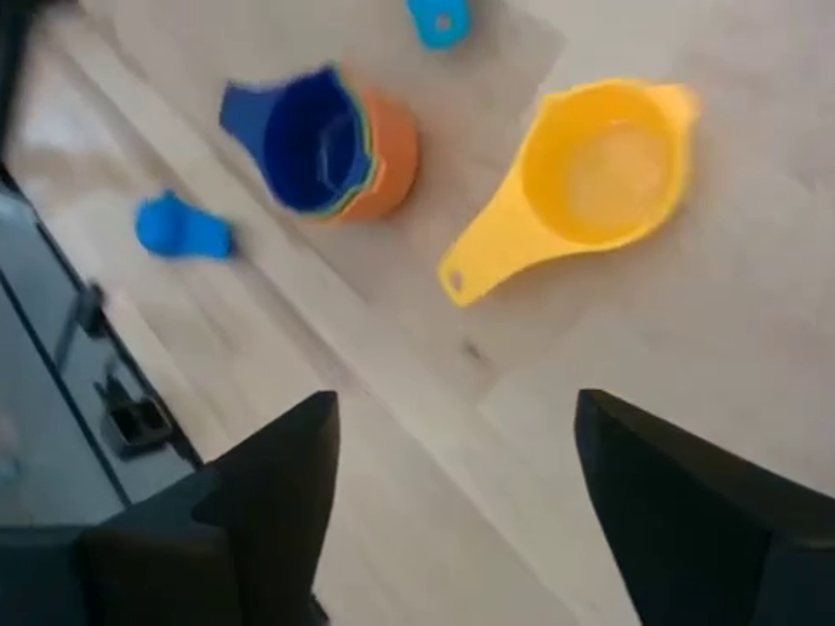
Along the direction of approach, how far does the handle at x=508, y=242 lie ahead of the tips (cm)? Answer in JSON.
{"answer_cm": 16.3}

Which direction, left or right, aligns the end effector with the handle at x=508, y=242? Answer in JSON.
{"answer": "right"}

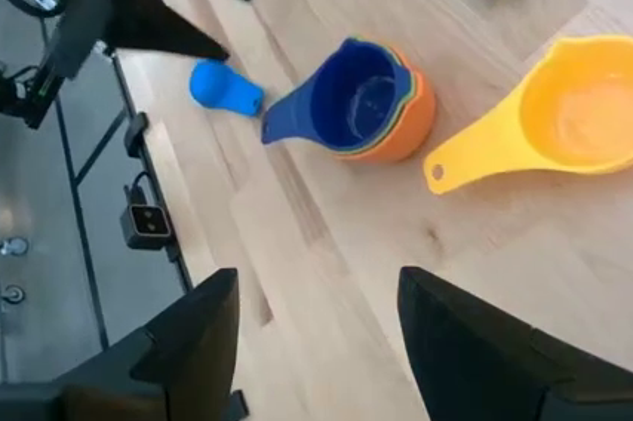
Along the direction of approach, how far does the yellow measuring cup lie ahead of the tips (cm)? Answer in JSON.
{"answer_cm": 18.0}

Which direction, left or right, aligns the end effector with the yellow measuring cup? Answer in JSON.
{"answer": "right"}

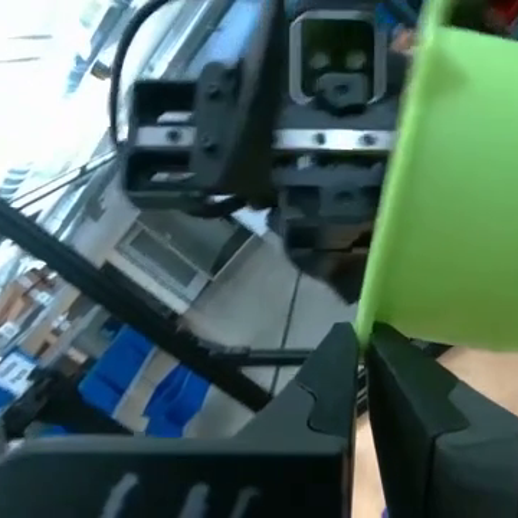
Along the direction of approach, how far does the green cup lie ahead of the tips (cm)? Answer in JSON.
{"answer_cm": 0.9}

Which direction, left or right, aligns the end effector with the green cup? Answer in JSON.
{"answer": "right"}

